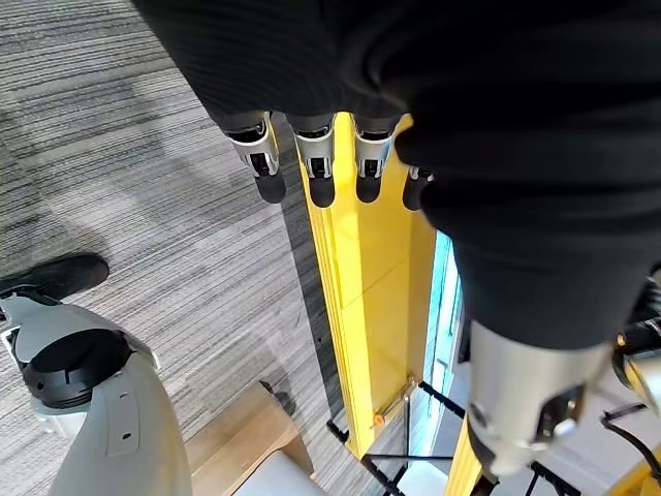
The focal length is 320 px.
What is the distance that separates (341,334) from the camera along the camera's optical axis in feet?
2.639

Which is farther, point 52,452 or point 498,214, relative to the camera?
point 52,452

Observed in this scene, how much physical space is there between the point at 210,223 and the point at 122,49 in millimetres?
310

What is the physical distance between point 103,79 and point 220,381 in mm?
667

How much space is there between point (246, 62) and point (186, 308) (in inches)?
27.94

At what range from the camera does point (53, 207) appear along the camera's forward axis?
498mm

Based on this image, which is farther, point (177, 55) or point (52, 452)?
point (52, 452)

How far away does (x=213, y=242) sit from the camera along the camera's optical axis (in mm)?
694

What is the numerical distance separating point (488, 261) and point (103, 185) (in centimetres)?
64.0

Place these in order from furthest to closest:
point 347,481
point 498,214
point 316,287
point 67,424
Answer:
point 347,481, point 316,287, point 67,424, point 498,214

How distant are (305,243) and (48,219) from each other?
0.522 m

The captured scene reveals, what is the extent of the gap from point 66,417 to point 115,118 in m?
0.455

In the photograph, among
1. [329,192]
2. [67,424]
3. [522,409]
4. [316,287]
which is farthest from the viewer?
[316,287]

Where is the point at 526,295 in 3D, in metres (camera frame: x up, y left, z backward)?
(-0.005, -0.035, -0.060)

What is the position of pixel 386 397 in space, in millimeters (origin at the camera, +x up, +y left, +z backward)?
(-465, -175, -1151)

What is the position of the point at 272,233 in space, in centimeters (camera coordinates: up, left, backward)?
(8.2, 16.0, -79.0)

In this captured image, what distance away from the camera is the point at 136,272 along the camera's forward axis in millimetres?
608

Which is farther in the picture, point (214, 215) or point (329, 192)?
point (214, 215)

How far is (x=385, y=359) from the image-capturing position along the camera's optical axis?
3.409 ft

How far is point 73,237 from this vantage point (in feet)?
1.728

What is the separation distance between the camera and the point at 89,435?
0.749ft

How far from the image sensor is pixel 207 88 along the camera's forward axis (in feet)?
0.269

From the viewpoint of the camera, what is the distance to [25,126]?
450 mm
